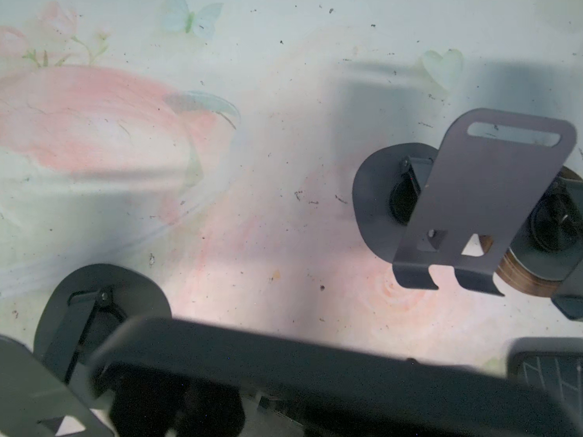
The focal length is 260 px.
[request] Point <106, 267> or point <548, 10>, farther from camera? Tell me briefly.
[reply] point <548, 10>
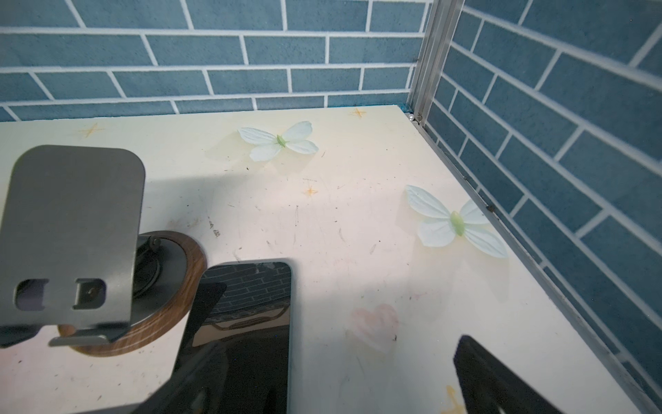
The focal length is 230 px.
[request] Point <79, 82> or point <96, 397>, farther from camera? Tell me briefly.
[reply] point <79, 82>
